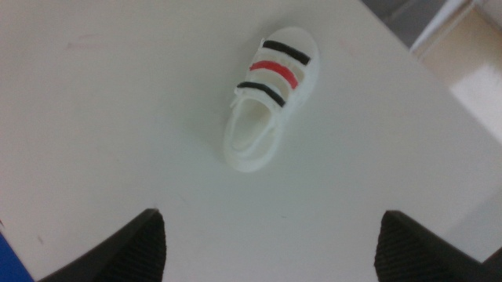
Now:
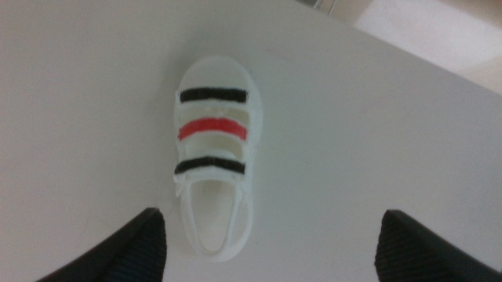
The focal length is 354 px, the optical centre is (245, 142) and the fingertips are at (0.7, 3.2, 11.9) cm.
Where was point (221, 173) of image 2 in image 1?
[267, 99]
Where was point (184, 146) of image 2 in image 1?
[251, 74]
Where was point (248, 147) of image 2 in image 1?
[293, 96]
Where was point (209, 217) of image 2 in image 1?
[245, 129]
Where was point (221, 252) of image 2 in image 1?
[241, 156]
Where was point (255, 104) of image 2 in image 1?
[313, 73]
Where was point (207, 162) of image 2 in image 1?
[261, 88]
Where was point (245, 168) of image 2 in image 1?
[284, 104]
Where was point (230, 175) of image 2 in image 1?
[273, 104]
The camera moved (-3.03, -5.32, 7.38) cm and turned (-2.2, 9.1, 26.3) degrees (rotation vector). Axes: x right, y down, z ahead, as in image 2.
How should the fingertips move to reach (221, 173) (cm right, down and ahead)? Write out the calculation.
Match in image 1: (267, 99)
Lens distortion: small
With the camera's turn undone = (267, 99) rotated by (2.2, -9.1, -26.3) degrees = (188, 93)
Disparity in y = 93 - 173 = -80 px
Pixels from centre = 93 - 142 = -49 px
Depth = (focal length * move down - pixels from centre * move ahead) / disparity = (354 * (-5.32) - (-49) * 7.38) / (-80) = (-1883.28 - (-361.62)) / (-80) = -1521.66 / (-80) = 19.0 cm
Right of the camera = (x - centre x) * depth / focal length = (221 - 245) * 19.0 / 354 = -1.3 cm
Down from the camera = (y - centre y) * depth / focal length = (173 - 142) * 19.0 / 354 = 1.7 cm
Offset = (right, down, depth) - fingertips = (-1.3, 1.7, 19.0) - (0.7, 3.2, 11.9) = (-2.0, -1.5, 7.1) cm
Would the fingertips close on that exact spot? no
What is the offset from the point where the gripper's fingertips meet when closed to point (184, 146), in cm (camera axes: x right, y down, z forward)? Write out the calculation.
Match in image 1: (251, 74)
Lens distortion: small
With the camera's turn undone = (251, 74) rotated by (2.2, -9.1, -26.3) degrees = (161, 76)
Disparity in y = 76 - 146 = -70 px
Pixels from centre = 76 - 142 = -66 px
Depth = (focal length * move down - pixels from centre * move ahead) / disparity = (354 * (-5.32) - (-66) * 7.38) / (-70) = (-1883.28 - (-487.08)) / (-70) = -1396.2 / (-70) = 19.9 cm
Right of the camera = (x - centre x) * depth / focal length = (184 - 245) * 19.9 / 354 = -3.4 cm
Down from the camera = (y - centre y) * depth / focal length = (146 - 142) * 19.9 / 354 = 0.2 cm
Offset = (right, down, depth) - fingertips = (-3.4, 0.2, 19.9) - (0.7, 3.2, 11.9) = (-4.1, -3.0, 8.0) cm
Would the fingertips close on that exact spot? no
